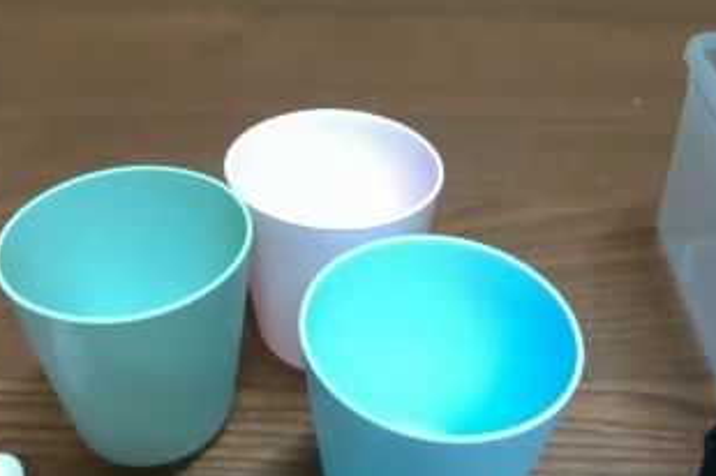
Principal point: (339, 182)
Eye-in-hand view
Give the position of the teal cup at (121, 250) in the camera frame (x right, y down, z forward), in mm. (-79, 25, 274)
